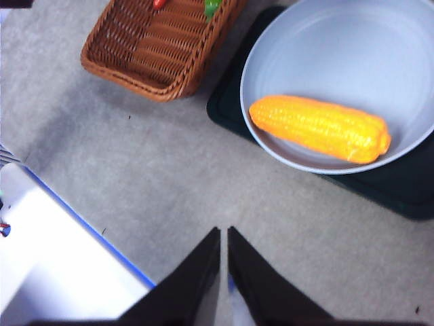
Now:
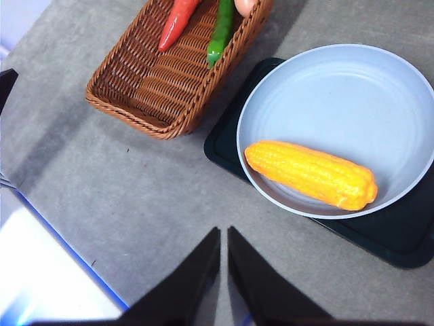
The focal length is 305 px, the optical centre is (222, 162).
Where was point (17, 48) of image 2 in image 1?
[9, 19]
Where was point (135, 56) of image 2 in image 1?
[129, 16]
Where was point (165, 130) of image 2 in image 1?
[164, 91]
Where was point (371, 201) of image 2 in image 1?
[384, 152]
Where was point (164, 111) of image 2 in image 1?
[163, 73]
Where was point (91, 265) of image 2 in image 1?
[102, 233]
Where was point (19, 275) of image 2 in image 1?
[33, 246]
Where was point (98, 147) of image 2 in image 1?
[99, 115]
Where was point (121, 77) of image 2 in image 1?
[116, 40]
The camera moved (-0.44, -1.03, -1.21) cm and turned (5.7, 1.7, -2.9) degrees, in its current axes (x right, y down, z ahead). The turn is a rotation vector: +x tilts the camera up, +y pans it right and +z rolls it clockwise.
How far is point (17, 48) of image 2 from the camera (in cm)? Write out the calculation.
In image 1: (9, 19)
Lens distortion: small
With the camera's turn undone = (9, 19) rotated by (-5.7, -1.7, 2.9) degrees = (11, 42)
Disparity in x = 11 - 17 = -6 px, too small to triangulate
Depth by eye ≈ 69.3 cm
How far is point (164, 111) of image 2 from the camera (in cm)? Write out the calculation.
In image 1: (163, 73)
Lens distortion: small
With the camera's turn undone = (163, 73) rotated by (-5.7, -1.7, 2.9) degrees = (159, 102)
Disparity in y = 102 - 111 = -9 px, too small to triangulate
Depth by eye ≈ 43.9 cm
